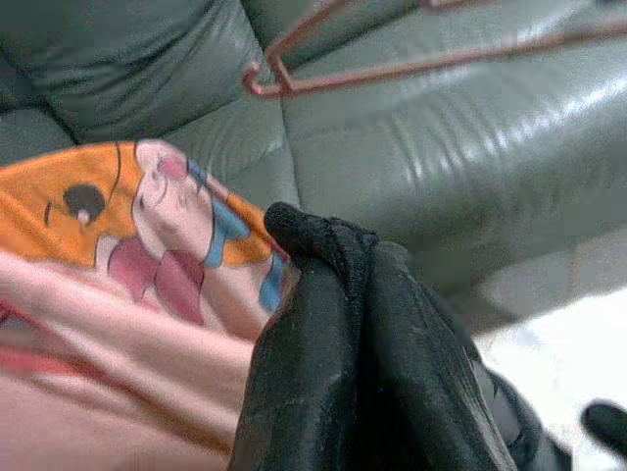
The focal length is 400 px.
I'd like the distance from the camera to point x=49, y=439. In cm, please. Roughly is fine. About 31 centimetres.
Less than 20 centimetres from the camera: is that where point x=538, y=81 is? No.
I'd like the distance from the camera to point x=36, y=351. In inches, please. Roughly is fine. About 11 inches.
